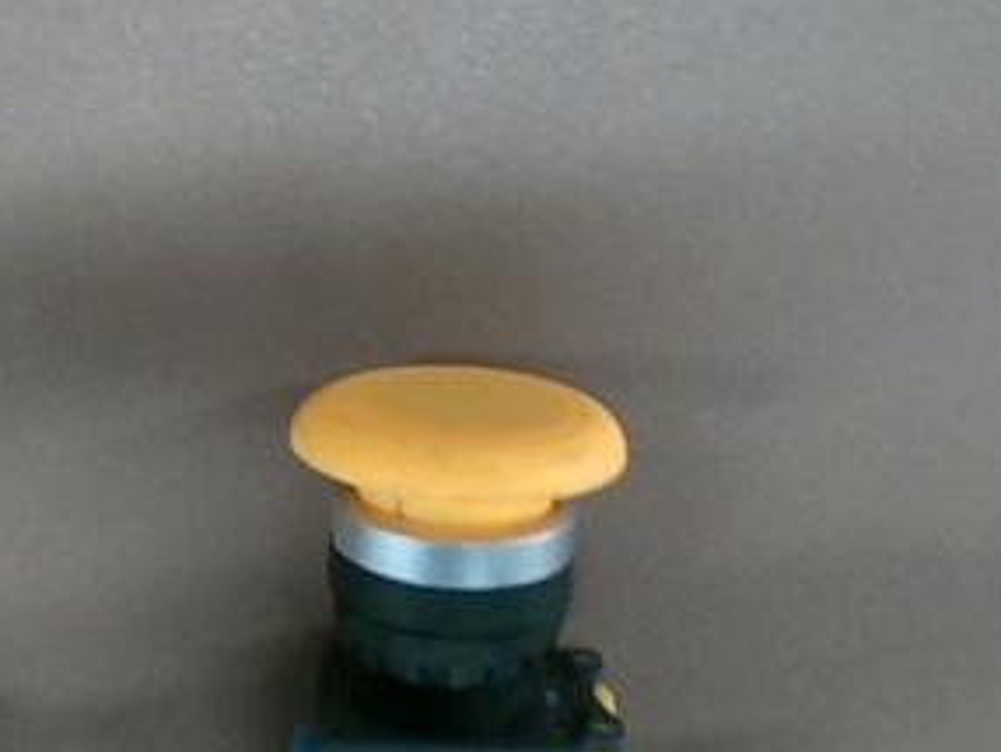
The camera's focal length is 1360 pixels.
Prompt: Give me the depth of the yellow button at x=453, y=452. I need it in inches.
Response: 6.2 inches.

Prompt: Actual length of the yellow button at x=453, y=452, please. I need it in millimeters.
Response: 40 millimeters.

